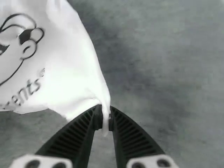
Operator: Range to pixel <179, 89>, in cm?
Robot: 29.7 cm.
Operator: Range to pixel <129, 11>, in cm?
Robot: 26.4 cm.
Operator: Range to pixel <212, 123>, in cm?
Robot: 31.6 cm.
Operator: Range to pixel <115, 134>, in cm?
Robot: 10.3 cm.
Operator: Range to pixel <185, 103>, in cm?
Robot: 30.2 cm.
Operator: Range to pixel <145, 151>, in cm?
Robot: 8.5 cm.
